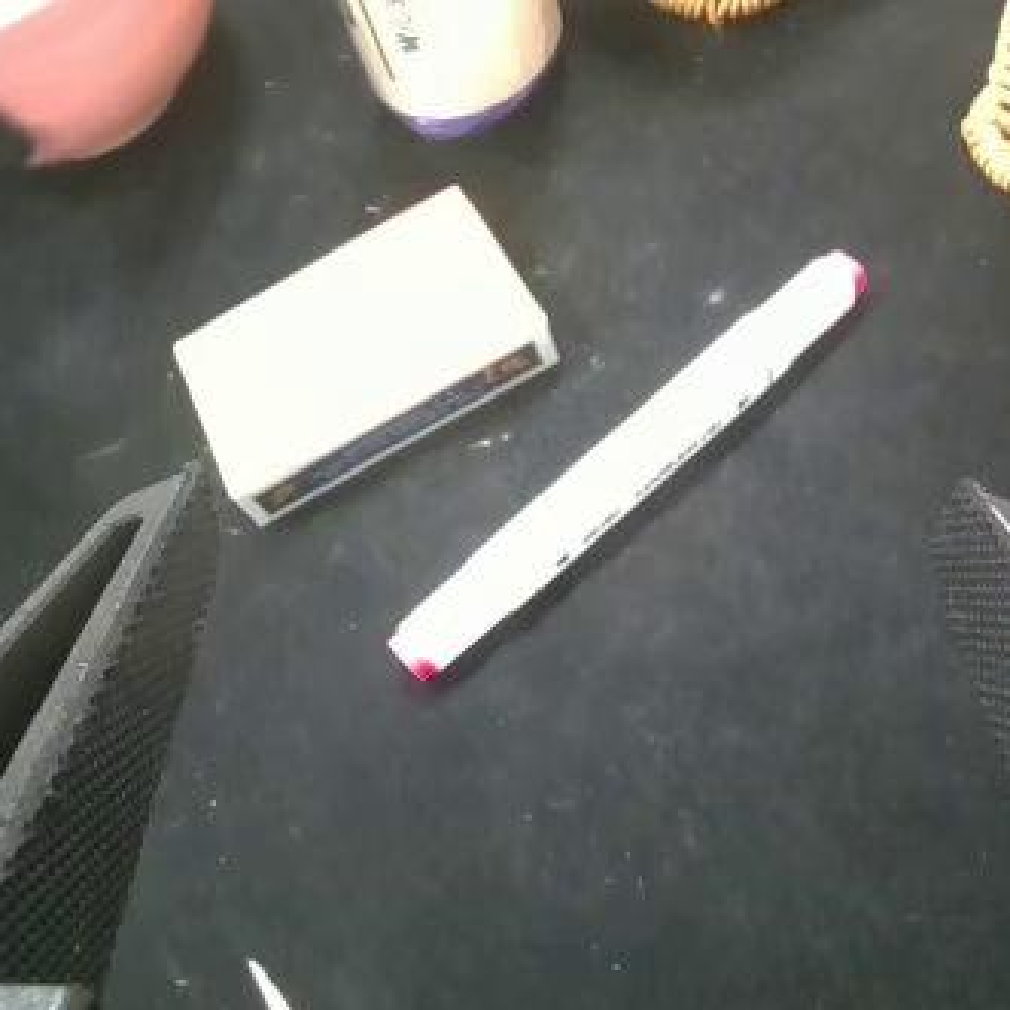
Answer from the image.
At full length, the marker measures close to 0.150 m.
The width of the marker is 0.018 m.
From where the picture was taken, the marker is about 0.239 m away.
